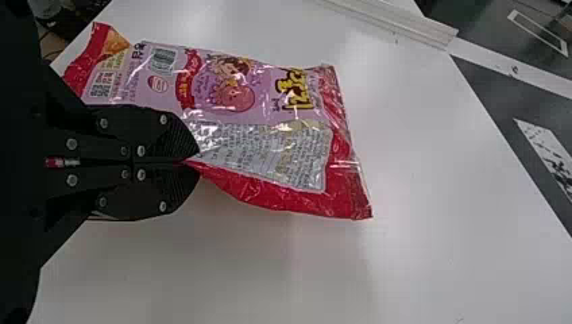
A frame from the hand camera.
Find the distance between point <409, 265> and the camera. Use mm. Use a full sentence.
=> The z-distance from the camera to point <409, 265> is 258 millimetres.
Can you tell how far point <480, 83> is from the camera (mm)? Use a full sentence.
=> The distance between the lens and point <480, 83> is 2659 millimetres.
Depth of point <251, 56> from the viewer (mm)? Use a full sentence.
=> Seen from the camera, point <251, 56> lies at a depth of 387 millimetres.
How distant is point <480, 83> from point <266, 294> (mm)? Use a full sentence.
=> Measured in 3D, the distance from point <266, 294> to point <480, 83> is 3124 millimetres.
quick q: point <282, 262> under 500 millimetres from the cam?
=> yes
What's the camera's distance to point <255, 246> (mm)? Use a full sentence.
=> From the viewpoint of this photo, point <255, 246> is 226 millimetres away.
